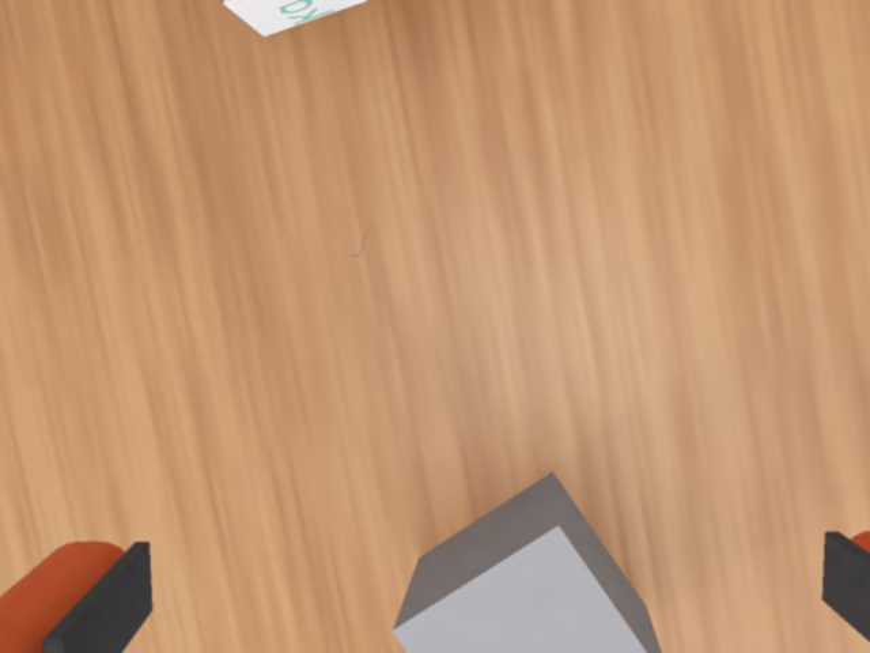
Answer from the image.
the cube @ [524, 587] sideways distance from gripper = Right 1.6cm.
the spot at [245, 144] sideways distance from gripper = Left 6.5cm.
the spot at [413, 109] sideways distance from gripper = Left 1.2cm.
the spot at [680, 197] sideways distance from gripper = Right 6.7cm.
forward reach from the jaw tips to the cube @ [524, 587] = 8.1cm.
